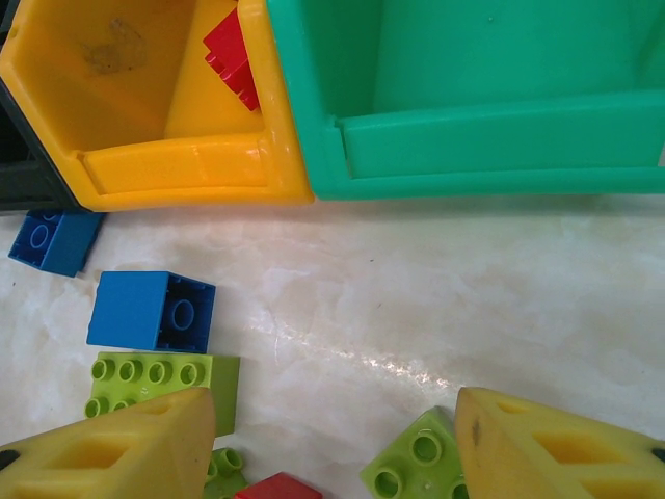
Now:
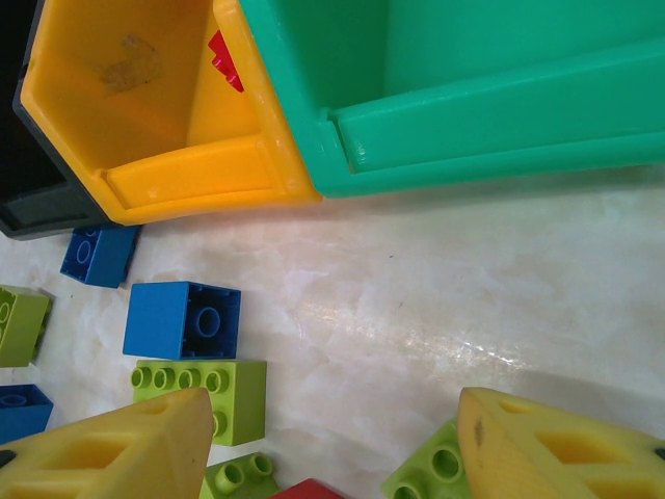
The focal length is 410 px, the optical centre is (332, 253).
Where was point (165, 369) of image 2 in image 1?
[133, 361]
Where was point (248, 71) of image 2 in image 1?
[264, 72]
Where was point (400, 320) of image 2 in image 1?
[378, 320]
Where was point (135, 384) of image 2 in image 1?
[97, 376]
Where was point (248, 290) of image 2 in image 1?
[224, 286]
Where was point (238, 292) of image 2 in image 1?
[213, 287]
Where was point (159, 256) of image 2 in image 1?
[124, 246]
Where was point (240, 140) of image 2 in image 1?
[240, 137]
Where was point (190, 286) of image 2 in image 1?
[170, 277]
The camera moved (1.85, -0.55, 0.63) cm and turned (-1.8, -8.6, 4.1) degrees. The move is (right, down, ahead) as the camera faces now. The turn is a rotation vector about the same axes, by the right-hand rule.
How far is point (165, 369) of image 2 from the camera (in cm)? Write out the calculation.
Same point in image 1: (133, 361)
Lens distortion: small
Without the rotation = (133, 361) rotated by (1.8, 8.6, -4.1) degrees = (213, 353)
Disparity in x = 213 − 165 = 48 px
Pixels from centre = 213 − 332 = -119 px
Depth = (focal length × move right − pixels from centre × move ahead) / disparity = (410 × 1.85 − (-119) × 0.63) / 48 = (758.5 − (-74.97)) / 48 = 833.47 / 48 = 17.4 cm
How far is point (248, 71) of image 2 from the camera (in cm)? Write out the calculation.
Same point in image 1: (264, 72)
Lens distortion: small
Without the rotation = (264, 72) rotated by (1.8, 8.6, -4.1) degrees = (312, 63)
Disparity in x = 312 − 248 = 64 px
Pixels from centre = 312 − 332 = -20 px
Depth = (focal length × move right − pixels from centre × move ahead) / disparity = (410 × 1.85 − (-20) × 0.63) / 64 = (758.5 − (-12.6)) / 64 = 771.1 / 64 = 12.0 cm
